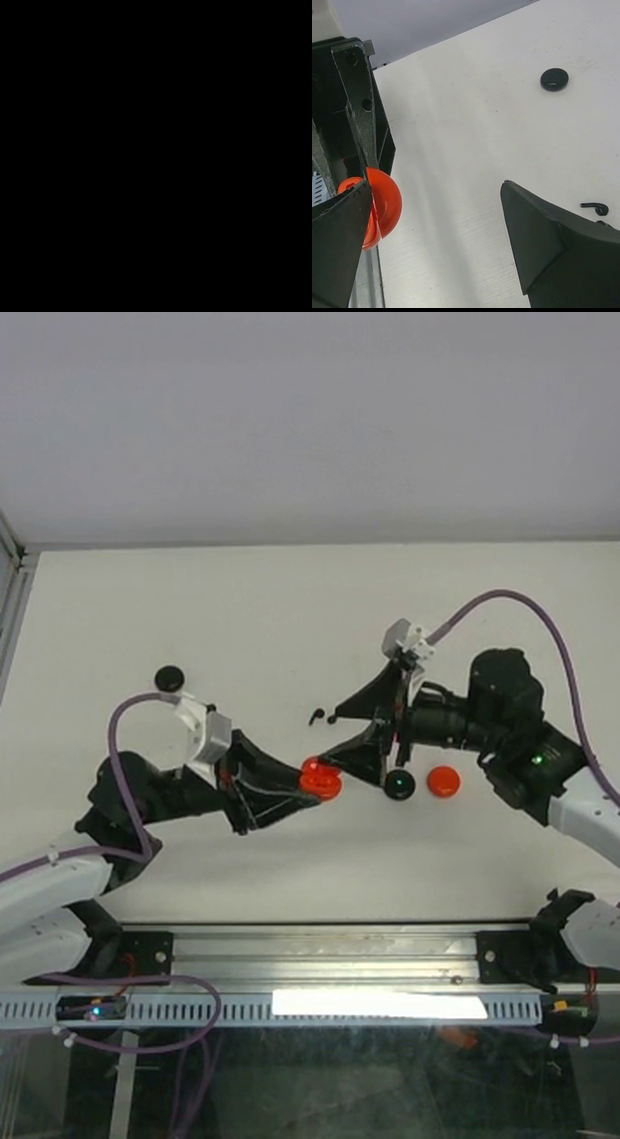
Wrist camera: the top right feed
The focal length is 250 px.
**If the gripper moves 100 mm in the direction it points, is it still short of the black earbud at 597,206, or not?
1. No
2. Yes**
1.

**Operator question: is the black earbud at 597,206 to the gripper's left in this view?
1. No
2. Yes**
1.

